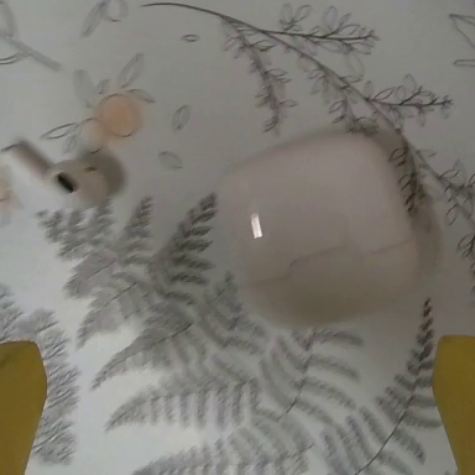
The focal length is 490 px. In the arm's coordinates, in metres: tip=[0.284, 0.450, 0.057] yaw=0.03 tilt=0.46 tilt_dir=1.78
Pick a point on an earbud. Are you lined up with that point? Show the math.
Earbud: pixel (69, 176)
Going straight down, the gripper lands at: (251, 307)
Offset right in the picture: about -0.045 m
Offset up in the picture: about 0.037 m
Picture right, in the arm's axes = (cos(yaw), sin(yaw)) = (cos(0.03), sin(0.03)) = (1.000, 0.030)
Picture up, in the arm's axes = (-sin(yaw), cos(yaw)) = (-0.030, 1.000)
Move = offset right * picture right + offset up * picture up = -0.045 * (1.000, 0.030) + 0.037 * (-0.030, 1.000) = (-0.046, 0.036) m
Goal = tip + move = (0.284, 0.450) + (-0.046, 0.036) = (0.238, 0.486) m
Distance to move = sqrt((-0.046)^2 + 0.036^2) = 0.058 m
Lined up (within 0.02 m)? 0.058 >= 0.02, so no
